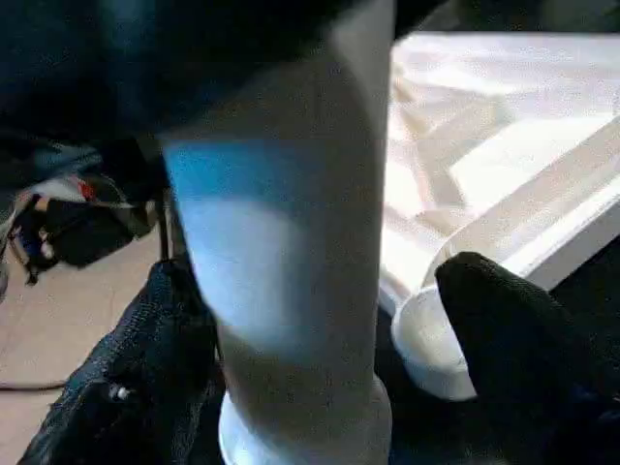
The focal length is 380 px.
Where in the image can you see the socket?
[426,339]

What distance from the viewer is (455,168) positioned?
35.8cm
